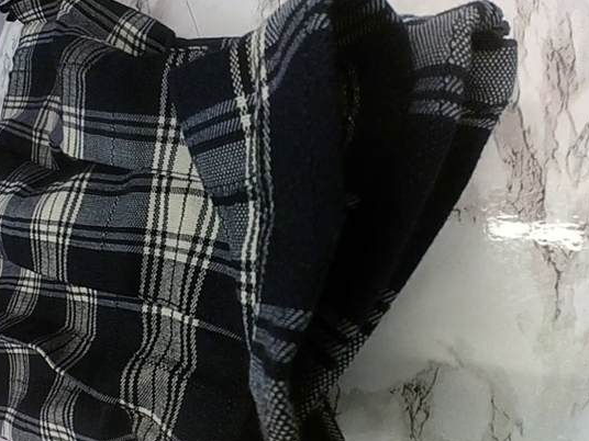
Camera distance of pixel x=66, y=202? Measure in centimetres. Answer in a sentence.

Pixel x=66, y=202 appears at a camera distance of 18.3 centimeters.

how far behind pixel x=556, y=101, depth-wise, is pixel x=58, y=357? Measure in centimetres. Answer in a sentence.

With pixel x=556, y=101 set to zero depth, pixel x=58, y=357 sits at 7.1 centimeters.

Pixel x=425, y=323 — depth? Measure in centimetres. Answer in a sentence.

Along the camera's viewing axis, pixel x=425, y=323 is 13.9 centimeters out.

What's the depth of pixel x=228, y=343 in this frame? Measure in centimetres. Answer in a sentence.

Pixel x=228, y=343 sits 15.9 centimeters from the camera.

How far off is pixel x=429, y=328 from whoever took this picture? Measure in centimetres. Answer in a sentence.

Pixel x=429, y=328 appears at a camera distance of 13.8 centimeters.

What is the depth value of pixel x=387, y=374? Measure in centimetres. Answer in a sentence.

Pixel x=387, y=374 lies at roughly 14.5 centimeters from the camera.

